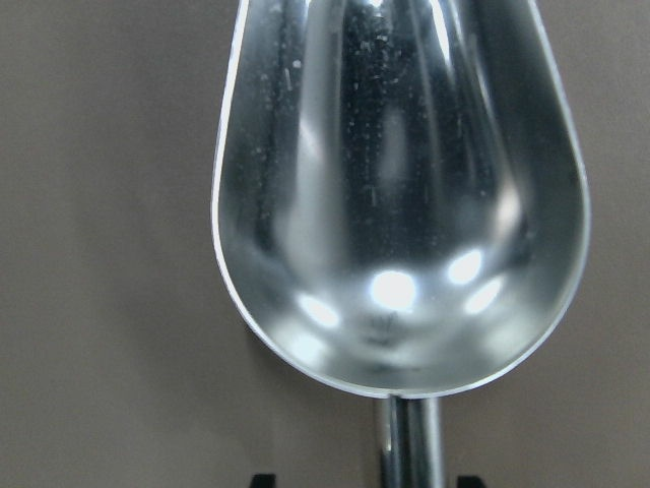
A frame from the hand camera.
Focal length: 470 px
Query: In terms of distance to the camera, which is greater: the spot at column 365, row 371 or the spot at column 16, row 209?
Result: The spot at column 16, row 209.
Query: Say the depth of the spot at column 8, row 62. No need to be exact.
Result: 16cm.
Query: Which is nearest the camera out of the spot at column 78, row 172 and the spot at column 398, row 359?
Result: The spot at column 398, row 359.
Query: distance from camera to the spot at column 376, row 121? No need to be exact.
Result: 16cm.
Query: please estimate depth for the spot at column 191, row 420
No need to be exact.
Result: 17cm.
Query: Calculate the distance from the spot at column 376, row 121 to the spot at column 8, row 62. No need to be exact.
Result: 13cm.
